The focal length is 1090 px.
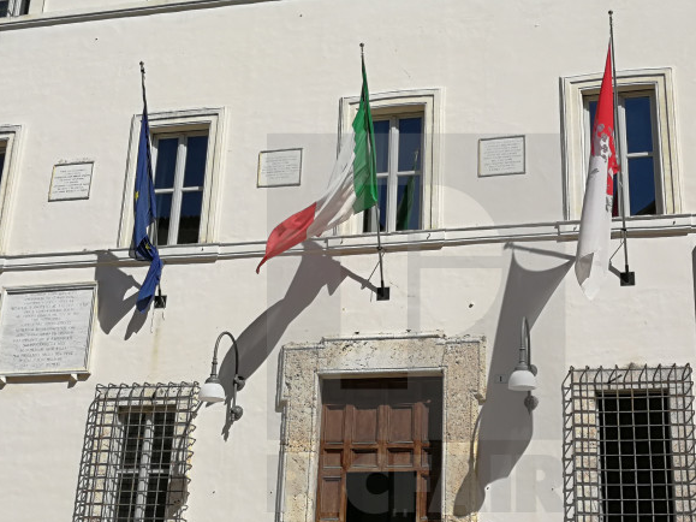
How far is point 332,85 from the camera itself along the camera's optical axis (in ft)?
39.8

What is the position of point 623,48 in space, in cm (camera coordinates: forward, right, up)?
(1125, 288, 222)

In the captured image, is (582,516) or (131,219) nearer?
(582,516)

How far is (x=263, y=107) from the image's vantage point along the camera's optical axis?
12260 millimetres

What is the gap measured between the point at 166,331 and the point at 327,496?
2.48 metres

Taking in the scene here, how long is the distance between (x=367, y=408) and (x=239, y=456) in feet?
4.39

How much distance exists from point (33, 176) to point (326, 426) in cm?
474

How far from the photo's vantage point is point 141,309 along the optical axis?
460 inches

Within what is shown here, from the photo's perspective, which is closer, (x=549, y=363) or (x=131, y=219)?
(x=549, y=363)

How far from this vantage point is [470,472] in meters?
10.1

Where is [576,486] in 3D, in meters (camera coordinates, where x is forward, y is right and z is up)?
(9.77, 2.07, -2.04)

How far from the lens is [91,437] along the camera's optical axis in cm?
1132

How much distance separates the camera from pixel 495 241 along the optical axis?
35.4ft

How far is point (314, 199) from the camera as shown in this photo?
38.2 ft

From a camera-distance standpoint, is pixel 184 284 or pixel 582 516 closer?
pixel 582 516

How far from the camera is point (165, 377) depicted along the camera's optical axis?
1138 centimetres

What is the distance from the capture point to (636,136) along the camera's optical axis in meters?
11.1

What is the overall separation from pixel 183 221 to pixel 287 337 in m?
2.02

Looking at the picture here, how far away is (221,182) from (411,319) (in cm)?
274

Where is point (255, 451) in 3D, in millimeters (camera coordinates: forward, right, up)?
(10818, -905, -1876)

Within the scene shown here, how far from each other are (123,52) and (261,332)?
4.13 metres
